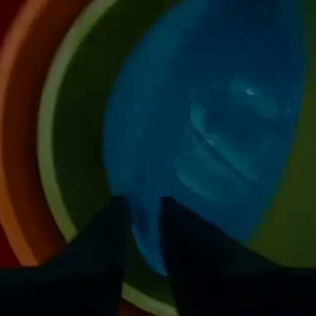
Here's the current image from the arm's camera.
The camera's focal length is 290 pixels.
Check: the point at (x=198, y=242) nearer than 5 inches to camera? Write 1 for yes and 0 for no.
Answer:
1
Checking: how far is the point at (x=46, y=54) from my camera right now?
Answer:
13.3 centimeters
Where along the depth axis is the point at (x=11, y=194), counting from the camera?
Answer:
12.7 centimeters
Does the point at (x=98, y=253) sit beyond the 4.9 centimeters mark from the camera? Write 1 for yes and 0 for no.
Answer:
1
